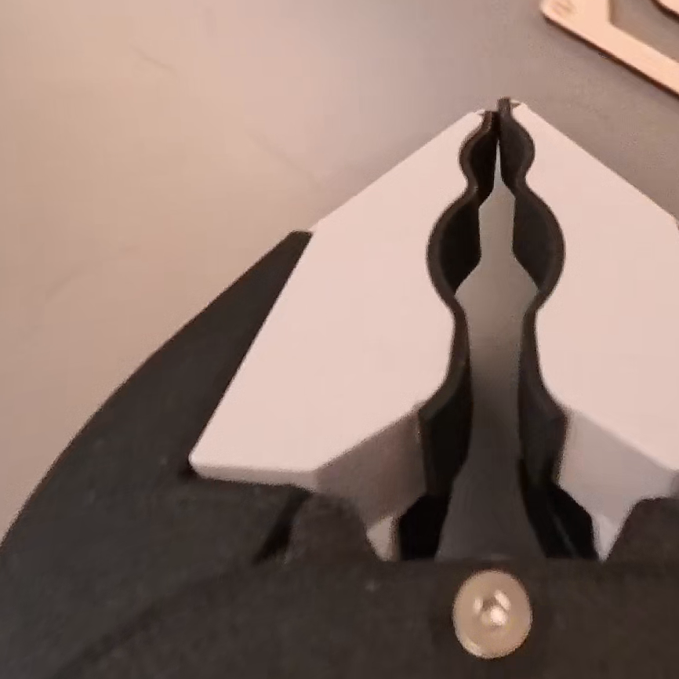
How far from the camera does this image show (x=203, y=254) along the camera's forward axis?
17.7 cm

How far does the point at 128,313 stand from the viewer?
18.3cm

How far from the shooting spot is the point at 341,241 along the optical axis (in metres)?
0.095

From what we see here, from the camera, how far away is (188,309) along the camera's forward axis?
17.8 cm

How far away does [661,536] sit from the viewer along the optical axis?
0.191 feet

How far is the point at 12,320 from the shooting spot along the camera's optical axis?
19.2 centimetres

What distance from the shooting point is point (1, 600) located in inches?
2.74

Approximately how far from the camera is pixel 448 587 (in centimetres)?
5.7

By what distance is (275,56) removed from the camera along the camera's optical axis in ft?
0.562

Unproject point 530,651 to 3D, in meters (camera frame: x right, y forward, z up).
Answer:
(0.015, 0.053, -0.022)
